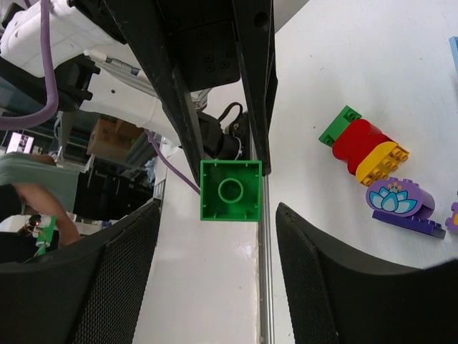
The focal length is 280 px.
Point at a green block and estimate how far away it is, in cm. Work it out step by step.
Location: (231, 184)
Edges: (231, 160), (231, 221)
Size in pixels = 221 − 160 = 61 px
Actual size ≈ 3.1 cm
Depth = focal length × actual size / size in pixels = 280 × 3.1 / 61 = 14.2 cm
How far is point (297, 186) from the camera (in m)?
0.483
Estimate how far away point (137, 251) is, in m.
0.113
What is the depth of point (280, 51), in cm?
64.3
